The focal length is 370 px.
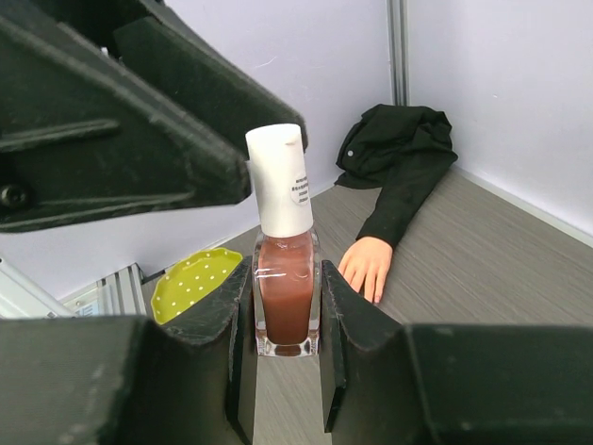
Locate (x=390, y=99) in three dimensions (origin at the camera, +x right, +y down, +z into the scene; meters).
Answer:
(0.230, -0.300, 0.898)

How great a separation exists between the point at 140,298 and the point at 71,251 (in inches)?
6.77

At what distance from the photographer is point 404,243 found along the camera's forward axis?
0.687 metres

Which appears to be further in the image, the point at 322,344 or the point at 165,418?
the point at 322,344

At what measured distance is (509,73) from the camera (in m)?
0.629

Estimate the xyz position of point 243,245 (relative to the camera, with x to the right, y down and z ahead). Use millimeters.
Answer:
(-113, 49, 792)

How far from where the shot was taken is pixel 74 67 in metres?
0.091

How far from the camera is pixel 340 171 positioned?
0.943 meters

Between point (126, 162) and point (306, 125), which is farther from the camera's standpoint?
point (306, 125)

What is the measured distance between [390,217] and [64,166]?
629 millimetres

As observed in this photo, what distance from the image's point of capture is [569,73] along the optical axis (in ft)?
1.780

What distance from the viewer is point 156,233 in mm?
807

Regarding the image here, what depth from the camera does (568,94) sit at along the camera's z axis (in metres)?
0.558

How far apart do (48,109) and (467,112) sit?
31.57 inches

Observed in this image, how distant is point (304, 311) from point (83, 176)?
7.4 centimetres

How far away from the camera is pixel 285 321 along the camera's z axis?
0.109 metres

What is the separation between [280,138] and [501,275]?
60.6 cm

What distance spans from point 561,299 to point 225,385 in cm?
62.8

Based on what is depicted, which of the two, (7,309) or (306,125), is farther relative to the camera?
(306,125)

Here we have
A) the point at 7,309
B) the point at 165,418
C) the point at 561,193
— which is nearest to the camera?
the point at 165,418

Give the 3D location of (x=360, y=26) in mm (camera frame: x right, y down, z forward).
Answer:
(134, -408, 765)

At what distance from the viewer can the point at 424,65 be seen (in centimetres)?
79.7

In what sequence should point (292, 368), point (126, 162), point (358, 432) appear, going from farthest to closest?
1. point (292, 368)
2. point (126, 162)
3. point (358, 432)
